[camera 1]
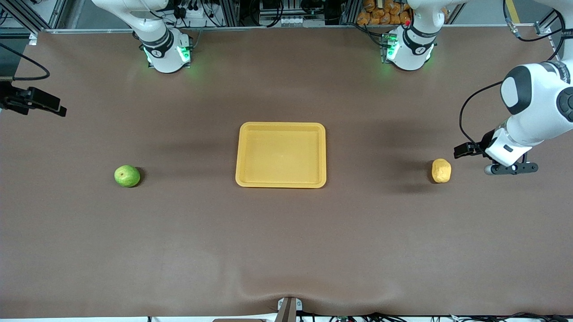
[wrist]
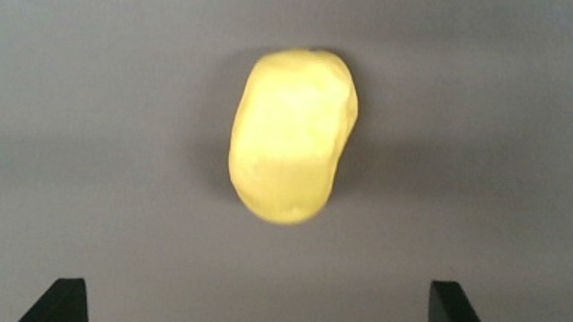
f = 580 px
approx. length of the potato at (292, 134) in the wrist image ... 0.089 metres
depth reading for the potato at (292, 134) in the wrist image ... 0.275 metres
